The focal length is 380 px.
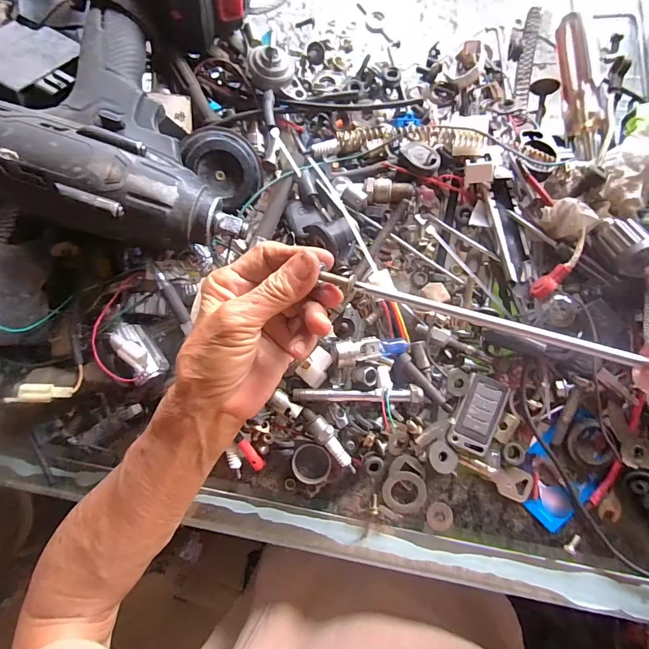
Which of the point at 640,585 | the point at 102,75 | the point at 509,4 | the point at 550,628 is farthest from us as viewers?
the point at 550,628

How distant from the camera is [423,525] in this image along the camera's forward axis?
0.30 metres

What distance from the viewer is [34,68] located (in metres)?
0.28

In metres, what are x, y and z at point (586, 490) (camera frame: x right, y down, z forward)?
(0.198, 0.126, 0.291)

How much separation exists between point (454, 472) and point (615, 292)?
0.18 m

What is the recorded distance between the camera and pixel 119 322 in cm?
29.9

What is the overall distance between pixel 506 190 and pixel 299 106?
183mm

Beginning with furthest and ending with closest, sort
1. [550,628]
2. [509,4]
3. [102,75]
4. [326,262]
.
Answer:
[550,628], [509,4], [102,75], [326,262]

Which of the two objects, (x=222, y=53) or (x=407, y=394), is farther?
(x=222, y=53)

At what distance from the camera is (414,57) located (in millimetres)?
338

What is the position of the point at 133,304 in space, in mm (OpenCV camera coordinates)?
(-145, -15, 291)

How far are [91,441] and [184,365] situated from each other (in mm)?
138

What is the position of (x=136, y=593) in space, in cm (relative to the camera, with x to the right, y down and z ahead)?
(-46.2, 66.3, 94.5)

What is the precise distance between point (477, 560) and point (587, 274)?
23.3 centimetres

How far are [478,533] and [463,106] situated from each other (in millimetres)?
349

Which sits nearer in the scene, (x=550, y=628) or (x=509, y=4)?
(x=509, y=4)

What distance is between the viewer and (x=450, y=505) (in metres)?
0.30

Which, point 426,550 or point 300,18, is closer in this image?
point 426,550

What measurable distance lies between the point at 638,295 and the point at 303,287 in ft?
0.79

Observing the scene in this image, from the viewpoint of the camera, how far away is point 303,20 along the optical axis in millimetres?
349

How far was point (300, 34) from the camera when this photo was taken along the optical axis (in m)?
0.35

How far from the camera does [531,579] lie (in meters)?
0.29

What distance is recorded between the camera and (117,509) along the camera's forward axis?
0.25 meters
